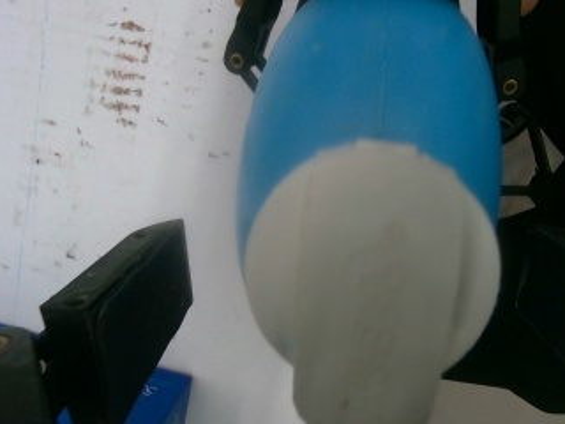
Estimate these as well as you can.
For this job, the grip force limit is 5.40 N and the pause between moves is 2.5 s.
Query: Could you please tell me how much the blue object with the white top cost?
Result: I'm sorry, but the price can't be told from the photo.
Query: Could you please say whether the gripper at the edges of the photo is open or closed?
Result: The gripper looks open, with its jaws spread apart.
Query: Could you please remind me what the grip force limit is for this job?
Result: The grip force limit for this job is 5.40 N.
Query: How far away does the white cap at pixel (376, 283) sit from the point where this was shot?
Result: 2.9 in
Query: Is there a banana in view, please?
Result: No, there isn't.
